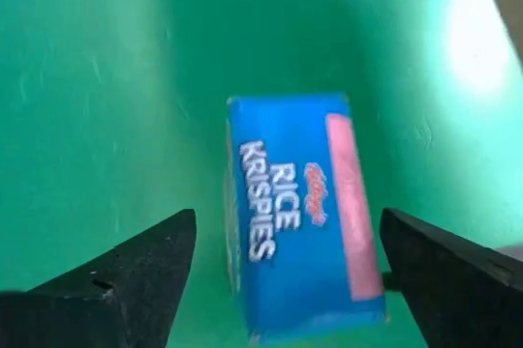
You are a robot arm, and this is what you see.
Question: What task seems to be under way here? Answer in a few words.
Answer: Picking up a small cereal box

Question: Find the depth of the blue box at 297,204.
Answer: 9.0 centimeters.

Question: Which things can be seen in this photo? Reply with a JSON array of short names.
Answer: ["blue Rice Krispies box", "glossy green surface", "black gripper fingers"]

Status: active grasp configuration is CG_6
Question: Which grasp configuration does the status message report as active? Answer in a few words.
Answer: CG_6

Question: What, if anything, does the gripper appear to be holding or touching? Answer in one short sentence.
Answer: It isn't clearly holding anything yet, but a blue Rice Krispies box is between its open fingers.

